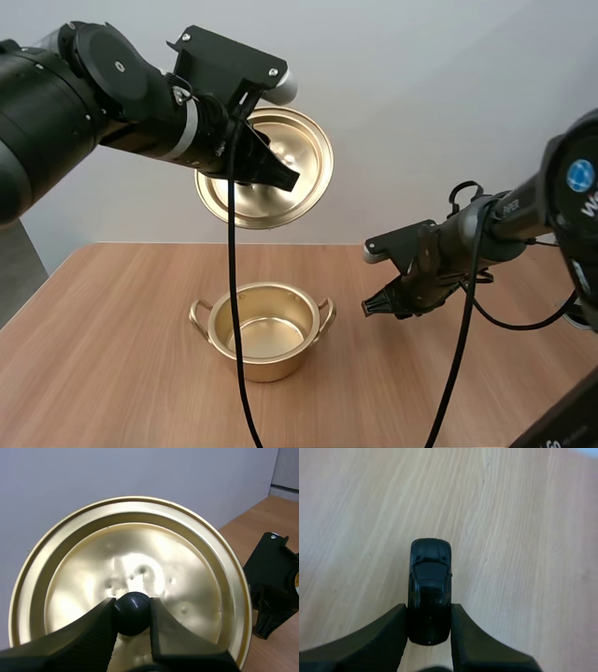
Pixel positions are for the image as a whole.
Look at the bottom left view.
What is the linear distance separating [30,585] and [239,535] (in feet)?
1.893

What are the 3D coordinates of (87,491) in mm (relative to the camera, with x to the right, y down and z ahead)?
(-118, -123, 327)

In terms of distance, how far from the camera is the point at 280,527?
553 mm

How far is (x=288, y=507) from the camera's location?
0.598 meters

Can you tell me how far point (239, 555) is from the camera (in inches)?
20.43

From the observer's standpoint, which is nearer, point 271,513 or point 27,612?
point 27,612

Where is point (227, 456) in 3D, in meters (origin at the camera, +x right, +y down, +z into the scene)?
(0.192, -0.268, 0.465)

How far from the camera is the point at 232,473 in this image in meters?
0.507

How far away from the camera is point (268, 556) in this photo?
257 millimetres

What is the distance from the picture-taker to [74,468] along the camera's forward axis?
29.6 centimetres

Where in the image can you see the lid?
(139, 555)

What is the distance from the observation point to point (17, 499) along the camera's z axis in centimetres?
27.5

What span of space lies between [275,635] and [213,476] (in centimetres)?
40.1

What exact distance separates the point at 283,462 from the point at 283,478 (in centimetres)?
5.1

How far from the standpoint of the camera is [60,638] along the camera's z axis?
0.224ft

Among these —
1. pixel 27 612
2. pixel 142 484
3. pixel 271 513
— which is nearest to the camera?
pixel 27 612

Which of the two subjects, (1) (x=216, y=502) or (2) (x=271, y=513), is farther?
(2) (x=271, y=513)

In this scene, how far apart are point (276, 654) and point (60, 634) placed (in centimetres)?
40.9
